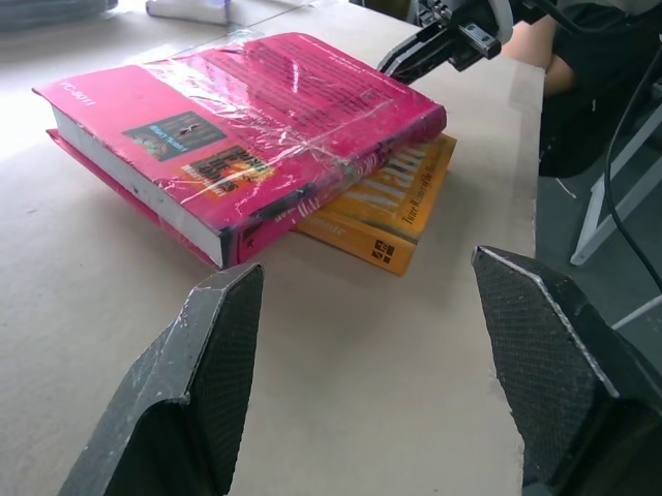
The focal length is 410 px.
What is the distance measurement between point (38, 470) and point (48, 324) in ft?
0.225

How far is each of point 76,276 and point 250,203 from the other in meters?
0.104

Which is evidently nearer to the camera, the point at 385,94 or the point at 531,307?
the point at 531,307

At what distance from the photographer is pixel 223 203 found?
0.195 meters

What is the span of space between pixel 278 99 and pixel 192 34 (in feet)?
0.862

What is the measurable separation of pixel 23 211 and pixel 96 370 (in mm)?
123

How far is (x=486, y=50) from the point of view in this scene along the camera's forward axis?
307 millimetres

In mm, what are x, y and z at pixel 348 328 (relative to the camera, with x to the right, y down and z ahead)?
(9, 41, 213)

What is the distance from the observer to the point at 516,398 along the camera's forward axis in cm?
8.0

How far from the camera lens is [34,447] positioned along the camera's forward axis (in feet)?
0.500

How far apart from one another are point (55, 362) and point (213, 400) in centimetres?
15.6

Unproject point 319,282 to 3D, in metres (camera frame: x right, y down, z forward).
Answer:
(-0.007, 0.019, 0.235)

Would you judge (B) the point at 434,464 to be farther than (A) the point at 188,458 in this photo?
Yes

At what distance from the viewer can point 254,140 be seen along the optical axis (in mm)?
238

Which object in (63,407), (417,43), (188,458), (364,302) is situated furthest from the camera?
(417,43)

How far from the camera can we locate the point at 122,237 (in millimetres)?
239

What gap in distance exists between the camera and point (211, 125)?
24.1 cm

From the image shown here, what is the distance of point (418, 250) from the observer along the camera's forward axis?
0.270 metres

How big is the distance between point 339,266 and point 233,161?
0.086 metres

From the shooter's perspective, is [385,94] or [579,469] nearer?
[579,469]

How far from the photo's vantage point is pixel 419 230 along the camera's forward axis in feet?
0.792

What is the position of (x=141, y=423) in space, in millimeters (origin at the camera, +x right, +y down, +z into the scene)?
(-26, 24, 55)

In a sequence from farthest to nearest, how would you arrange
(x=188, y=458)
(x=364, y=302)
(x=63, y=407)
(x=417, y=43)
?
(x=417, y=43) > (x=364, y=302) > (x=63, y=407) > (x=188, y=458)
